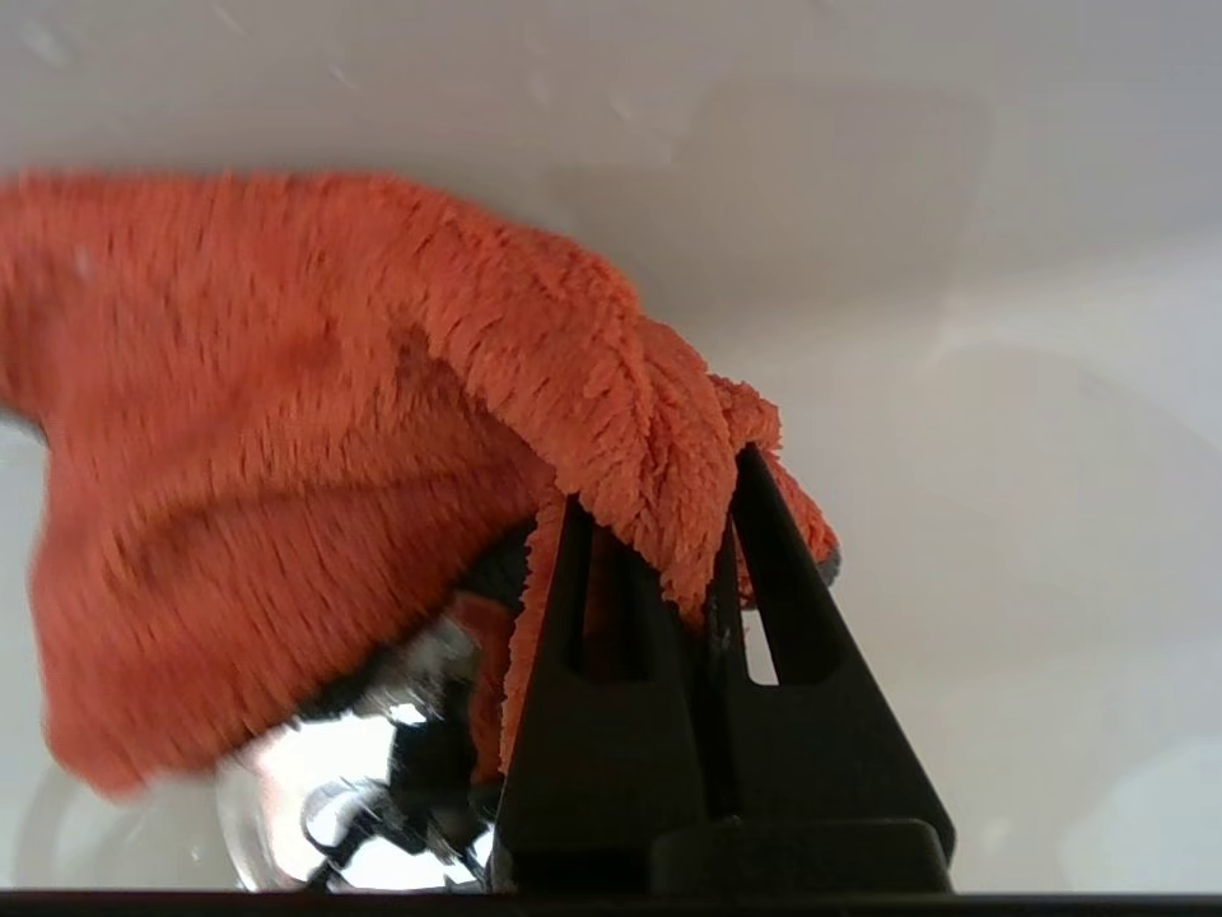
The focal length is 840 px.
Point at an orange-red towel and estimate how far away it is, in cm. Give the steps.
Pixel: (224, 335)
Opposite edges: (293, 175), (351, 671)
Size in pixels = √((351 - 293)² + (671 - 175)²) = 499 px
True size ≈ 8.7 cm
Distance = focal length × true size / size in pixels = 840 × 8.7 / 499 = 14.6 cm
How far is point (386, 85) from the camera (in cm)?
13.6
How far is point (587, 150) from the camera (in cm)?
15.4
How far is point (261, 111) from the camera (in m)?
0.137
